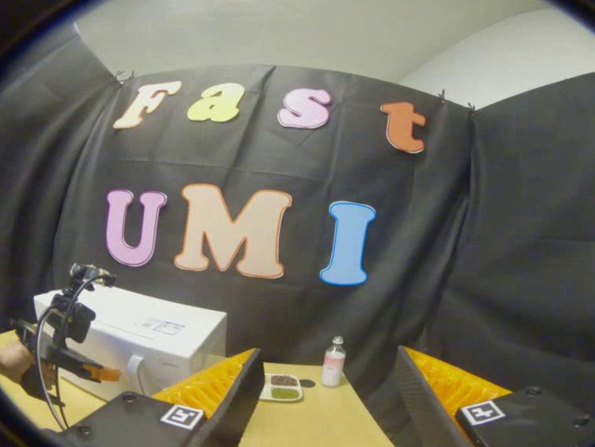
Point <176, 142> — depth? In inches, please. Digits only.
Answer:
33.6
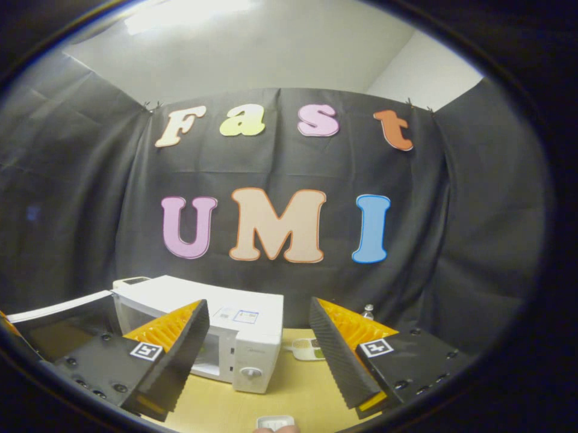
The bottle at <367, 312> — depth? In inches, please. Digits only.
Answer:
23.7
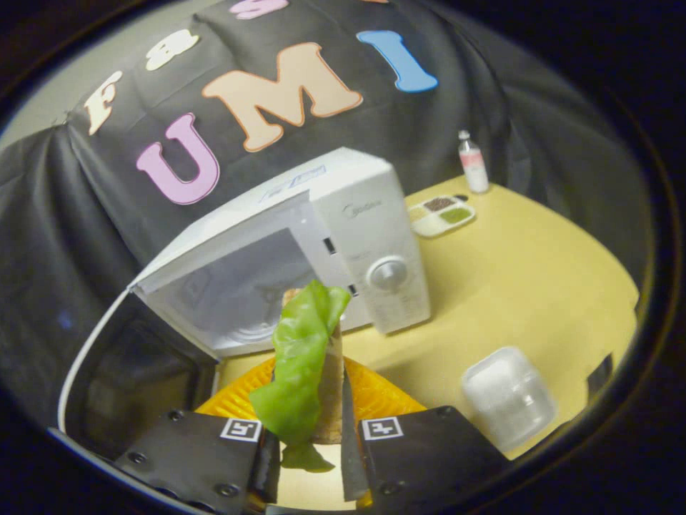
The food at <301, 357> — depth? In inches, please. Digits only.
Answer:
3.9
